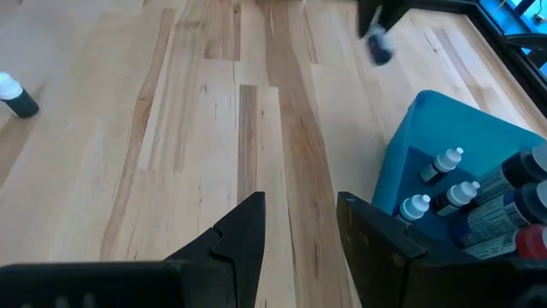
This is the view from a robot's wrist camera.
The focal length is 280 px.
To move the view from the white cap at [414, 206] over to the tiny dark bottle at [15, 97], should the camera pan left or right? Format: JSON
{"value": "left"}
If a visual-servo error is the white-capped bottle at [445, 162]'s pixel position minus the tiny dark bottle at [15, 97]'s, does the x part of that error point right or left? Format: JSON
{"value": "right"}
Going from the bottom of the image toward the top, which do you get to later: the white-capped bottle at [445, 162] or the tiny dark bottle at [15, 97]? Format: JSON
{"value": "the tiny dark bottle"}
